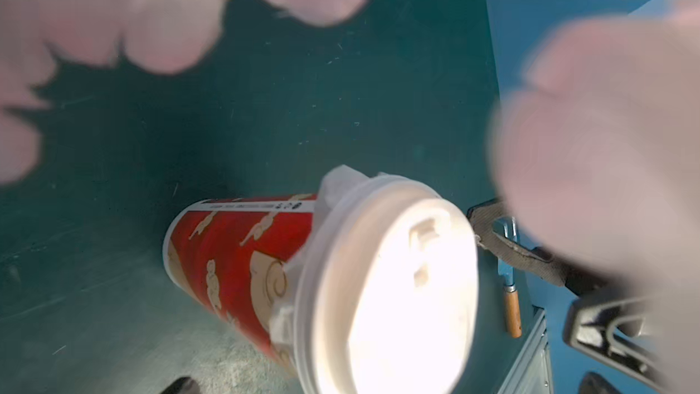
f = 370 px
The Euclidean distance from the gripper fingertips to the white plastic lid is 0.03 m.
